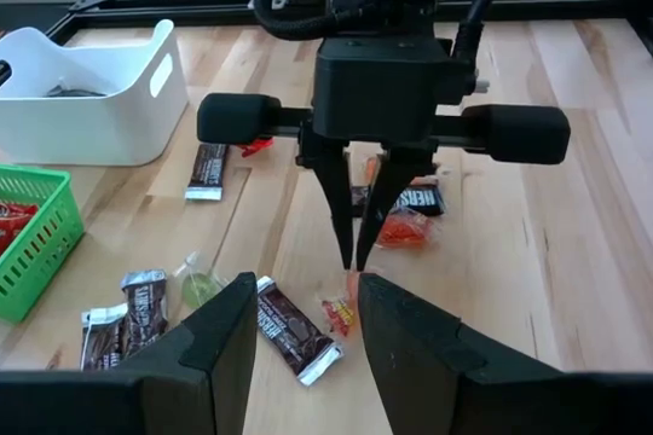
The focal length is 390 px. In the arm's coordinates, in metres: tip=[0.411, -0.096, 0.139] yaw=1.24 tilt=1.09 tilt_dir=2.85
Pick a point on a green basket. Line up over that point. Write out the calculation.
Green basket: pixel (7, 291)
Going straight down, the gripper lands at: (313, 429)
Offset right in the image ≈ -0.196 m
Offset up in the image ≈ 0.080 m
Image right, in the arm's axes = (cos(yaw), sin(yaw)) = (cos(1.24), sin(1.24)) = (0.325, 0.946)
Image up, in the arm's axes = (-sin(yaw), cos(yaw)) = (-0.946, 0.325)
Move = offset right × image right + offset up × image up = -0.196 × (0.325, 0.946) + 0.080 × (-0.946, 0.325) = (-0.139, -0.159) m
Target = tip + move = (0.411, -0.096) + (-0.139, -0.159) = (0.272, -0.255) m
Length of the move = √((-0.139)² + (-0.159)²) = 0.211 m
Lined up already (within 0.02 m)? 0.211 ≥ 0.02, so no
